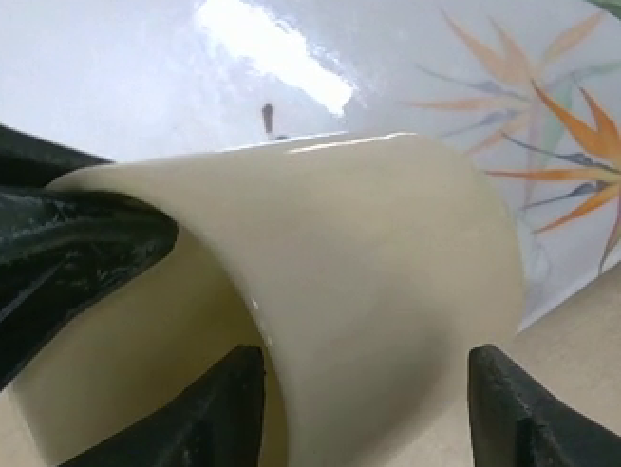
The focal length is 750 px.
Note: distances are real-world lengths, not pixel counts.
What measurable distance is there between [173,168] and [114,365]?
58 mm

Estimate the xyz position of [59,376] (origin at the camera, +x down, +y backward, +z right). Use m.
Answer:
(0.031, -0.165, -0.054)

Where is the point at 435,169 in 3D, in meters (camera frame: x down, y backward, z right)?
(-0.015, -0.182, 0.031)

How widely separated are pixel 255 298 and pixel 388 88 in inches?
7.04

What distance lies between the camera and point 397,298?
14.7 cm

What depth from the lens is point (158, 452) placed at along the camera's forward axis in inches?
3.61

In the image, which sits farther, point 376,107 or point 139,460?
point 376,107

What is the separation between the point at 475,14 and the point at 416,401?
168 mm

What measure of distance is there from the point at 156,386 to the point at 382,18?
166 millimetres

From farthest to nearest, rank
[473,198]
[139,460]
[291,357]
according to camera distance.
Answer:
[473,198], [291,357], [139,460]

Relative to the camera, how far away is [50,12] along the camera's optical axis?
321 millimetres

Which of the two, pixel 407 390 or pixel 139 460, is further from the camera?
pixel 407 390

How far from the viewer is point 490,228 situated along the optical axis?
0.605 feet

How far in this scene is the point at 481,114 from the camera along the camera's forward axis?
0.898ft

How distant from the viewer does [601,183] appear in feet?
0.863

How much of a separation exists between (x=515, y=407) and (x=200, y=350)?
10.0cm

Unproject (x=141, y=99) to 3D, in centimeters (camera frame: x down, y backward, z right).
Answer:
(-5.4, -31.3, -6.8)

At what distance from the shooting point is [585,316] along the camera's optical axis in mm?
273

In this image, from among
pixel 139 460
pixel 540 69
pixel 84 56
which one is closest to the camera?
pixel 139 460

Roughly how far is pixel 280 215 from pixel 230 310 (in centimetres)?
5.9

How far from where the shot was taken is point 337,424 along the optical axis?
0.128m

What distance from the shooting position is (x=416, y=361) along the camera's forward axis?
0.151 meters

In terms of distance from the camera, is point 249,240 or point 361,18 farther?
point 361,18
